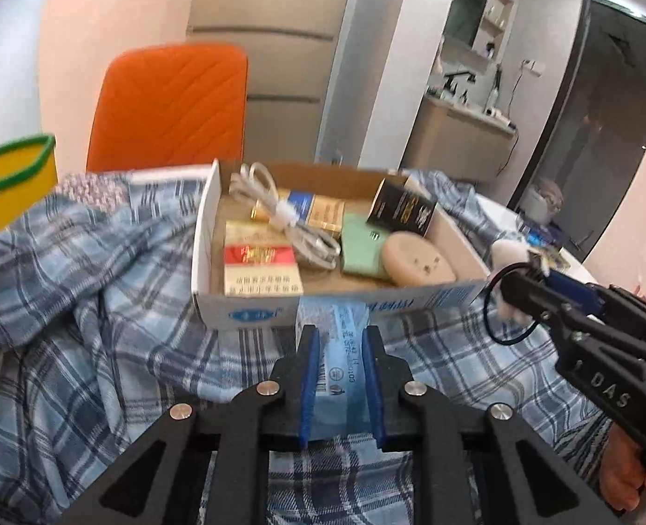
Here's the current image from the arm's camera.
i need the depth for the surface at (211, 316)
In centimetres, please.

17.2 cm

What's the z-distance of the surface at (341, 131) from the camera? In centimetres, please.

134.8 cm

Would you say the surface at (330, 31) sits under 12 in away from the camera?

no

